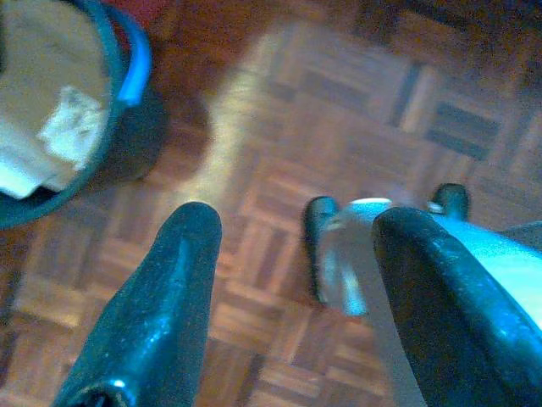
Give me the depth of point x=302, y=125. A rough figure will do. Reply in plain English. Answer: From the look of it, point x=302, y=125 is 63 cm from the camera.
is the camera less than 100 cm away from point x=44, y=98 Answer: yes
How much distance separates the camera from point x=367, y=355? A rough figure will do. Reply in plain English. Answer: The distance between the lens and point x=367, y=355 is 67 cm.
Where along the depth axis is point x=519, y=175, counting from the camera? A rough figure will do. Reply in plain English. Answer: Point x=519, y=175 appears at a camera distance of 63 cm.
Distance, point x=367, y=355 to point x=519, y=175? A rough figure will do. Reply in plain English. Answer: Measured in 3D, the distance from point x=367, y=355 to point x=519, y=175 is 45 cm.
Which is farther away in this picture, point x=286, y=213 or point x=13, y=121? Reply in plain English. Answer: When point x=286, y=213 and point x=13, y=121 are compared by camera distance, the farther is point x=286, y=213.
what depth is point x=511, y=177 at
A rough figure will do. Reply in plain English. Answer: Point x=511, y=177 appears at a camera distance of 64 cm.
